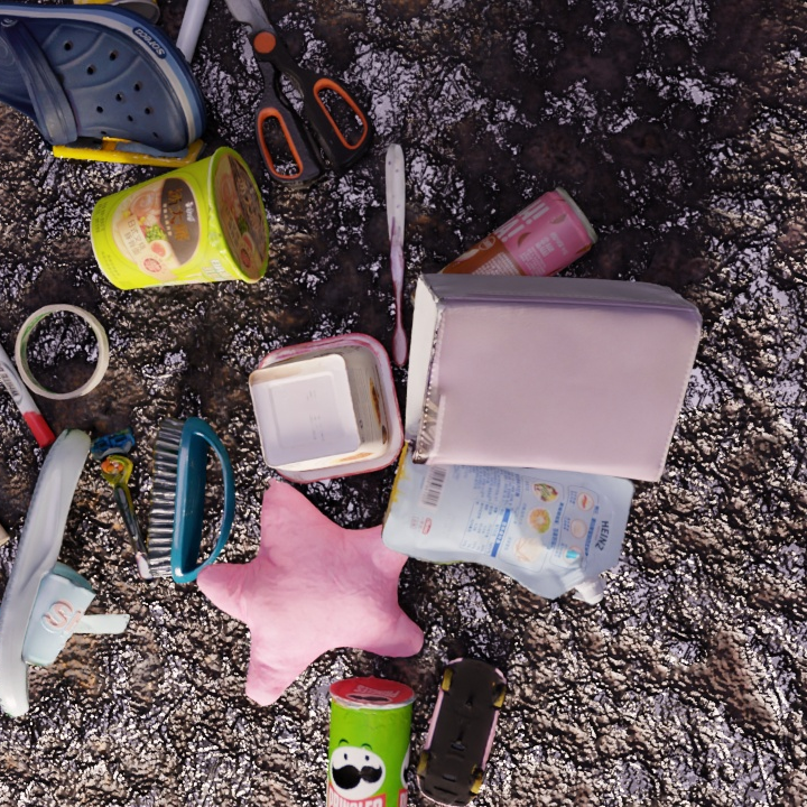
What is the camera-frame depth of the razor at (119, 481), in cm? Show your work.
Opposite edges: (124, 429), (144, 579)
Actual span parallel to the image plane ≈ 13.3 cm
Span in the image = √((144 − 124)² + (579 − 429)²) = 151 px
Focal length ≈ 1030 px
Depth = focal length × actual span / span in the image = 1030 × 13.3 / 151 = 90.7 cm
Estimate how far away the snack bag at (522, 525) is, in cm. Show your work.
Opposite edges: (386, 511), (622, 543)
Actual span parallel to the image plane ≈ 19.1 cm
Span in the image = √((622 − 386)² + (543 − 511)²) = 238 px
Depth = focal length × actual span / span in the image = 1030 × 19.1 / 238 = 82.7 cm
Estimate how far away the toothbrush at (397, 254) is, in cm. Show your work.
Opposite edges: (393, 143), (401, 366)
Actual span parallel to the image plane ≈ 18.7 cm
Span in the image = √((401 − 393)² + (366 − 143)²) = 223 px
Depth = focal length × actual span / span in the image = 1030 × 18.7 / 223 = 86.4 cm
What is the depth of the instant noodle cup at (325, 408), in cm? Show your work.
Opposite edges: (256, 423), (396, 393)
Actual span parallel to the image plane ≈ 11.5 cm
Span in the image = √((396 − 256)² + (423 − 393)²) = 143 px
Depth = focal length × actual span / span in the image = 1030 × 11.5 / 143 = 82.8 cm
